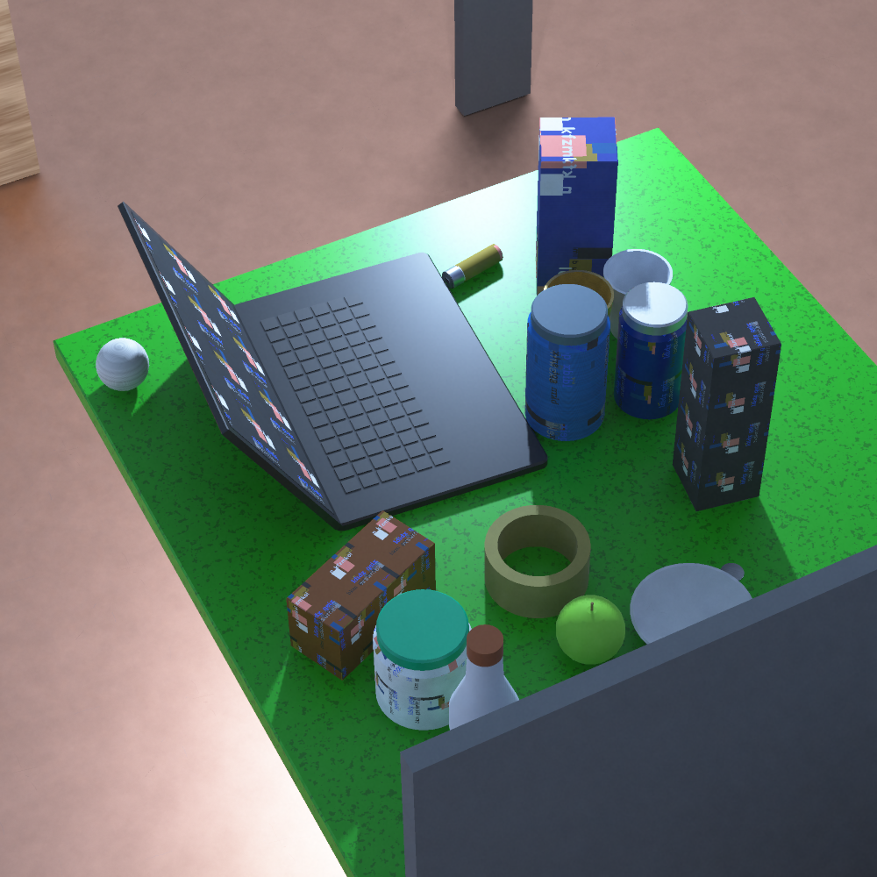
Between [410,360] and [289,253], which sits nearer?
[410,360]

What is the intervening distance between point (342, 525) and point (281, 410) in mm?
155

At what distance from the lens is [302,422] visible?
2.219m

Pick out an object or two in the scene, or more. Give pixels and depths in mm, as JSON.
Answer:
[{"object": "battery", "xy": [473, 266], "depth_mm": 2363}, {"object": "box", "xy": [575, 196], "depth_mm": 2234}]

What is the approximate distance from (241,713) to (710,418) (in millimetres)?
1089

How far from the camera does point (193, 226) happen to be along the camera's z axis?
3.584m

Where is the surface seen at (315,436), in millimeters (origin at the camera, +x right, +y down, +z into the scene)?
(-125, -2, 2206)

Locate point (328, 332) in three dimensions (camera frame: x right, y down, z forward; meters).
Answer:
(-0.116, -0.112, 2.305)

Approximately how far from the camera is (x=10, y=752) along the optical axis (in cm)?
288.6

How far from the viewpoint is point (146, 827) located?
9.206ft

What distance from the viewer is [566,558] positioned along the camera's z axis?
2.110m

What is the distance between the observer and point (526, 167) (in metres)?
3.675

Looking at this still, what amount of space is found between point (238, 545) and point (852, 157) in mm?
1887

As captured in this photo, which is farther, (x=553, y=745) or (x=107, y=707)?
(x=107, y=707)

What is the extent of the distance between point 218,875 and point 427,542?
2.947 feet

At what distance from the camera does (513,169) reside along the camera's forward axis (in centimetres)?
367.1

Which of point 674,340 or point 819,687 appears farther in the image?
point 674,340

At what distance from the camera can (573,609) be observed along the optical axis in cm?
199.7
